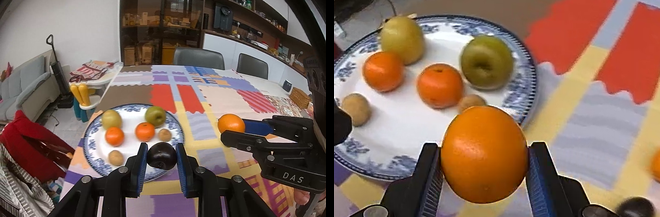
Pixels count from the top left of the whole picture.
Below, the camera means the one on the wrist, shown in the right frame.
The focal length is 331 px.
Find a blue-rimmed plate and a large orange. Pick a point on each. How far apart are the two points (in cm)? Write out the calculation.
Blue-rimmed plate: pixel (526, 64), depth ≈ 31.1 cm
Large orange: pixel (484, 153), depth ≈ 10.0 cm
Difference across the image ≈ 4.9 cm
Depth difference = 31.1 - 10.0 = 21.1 cm
Distance = √(difference across the image² + depth difference²) = √(4.9² + 21.1²) = 21.7 cm
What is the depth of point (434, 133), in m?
0.27
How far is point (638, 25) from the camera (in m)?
0.36
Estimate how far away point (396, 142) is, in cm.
26.1
